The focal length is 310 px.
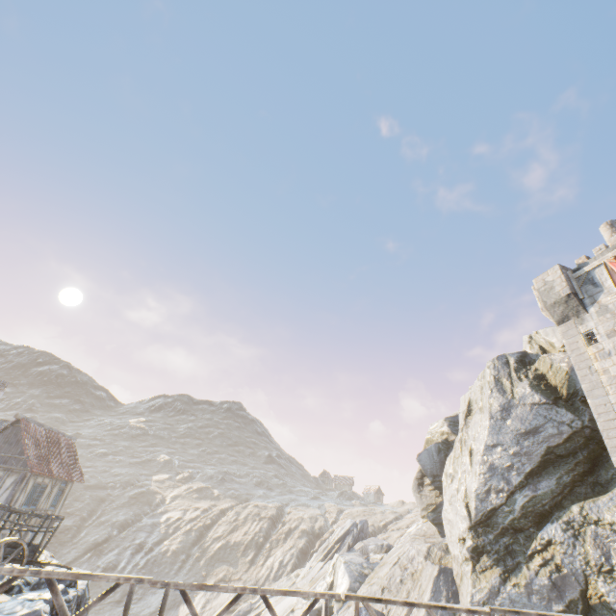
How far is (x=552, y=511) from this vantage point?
14.5 metres

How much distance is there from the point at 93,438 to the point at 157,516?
1692 inches

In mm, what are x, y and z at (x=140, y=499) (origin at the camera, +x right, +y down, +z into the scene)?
(-28714, 32663, 52656)

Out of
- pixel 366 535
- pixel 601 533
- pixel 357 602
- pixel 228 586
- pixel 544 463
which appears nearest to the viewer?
pixel 228 586

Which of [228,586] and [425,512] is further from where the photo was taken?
[425,512]

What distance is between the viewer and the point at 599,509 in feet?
42.8

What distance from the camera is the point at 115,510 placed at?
1879 inches

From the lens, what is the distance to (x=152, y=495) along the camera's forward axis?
55.2 meters

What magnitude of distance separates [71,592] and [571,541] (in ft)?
60.3

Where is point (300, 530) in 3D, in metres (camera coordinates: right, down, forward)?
(-1.08, 33.26, 45.97)

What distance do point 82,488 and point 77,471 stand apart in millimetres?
36563

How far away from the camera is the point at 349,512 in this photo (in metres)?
56.4

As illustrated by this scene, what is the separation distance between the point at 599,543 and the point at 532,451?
385 cm

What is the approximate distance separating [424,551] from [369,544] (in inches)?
366

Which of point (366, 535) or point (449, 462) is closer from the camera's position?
point (449, 462)

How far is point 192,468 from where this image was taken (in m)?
75.1

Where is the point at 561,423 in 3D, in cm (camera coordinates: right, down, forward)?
(1266, 574, 1538)

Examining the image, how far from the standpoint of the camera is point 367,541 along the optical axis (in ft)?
98.7

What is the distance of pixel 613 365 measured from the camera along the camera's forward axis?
13.0 meters

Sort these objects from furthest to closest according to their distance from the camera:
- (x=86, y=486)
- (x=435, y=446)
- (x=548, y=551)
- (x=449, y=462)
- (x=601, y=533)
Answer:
(x=86, y=486)
(x=435, y=446)
(x=449, y=462)
(x=548, y=551)
(x=601, y=533)

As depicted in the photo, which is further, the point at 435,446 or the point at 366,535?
the point at 366,535

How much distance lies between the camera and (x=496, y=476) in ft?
53.3

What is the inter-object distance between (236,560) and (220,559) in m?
2.04
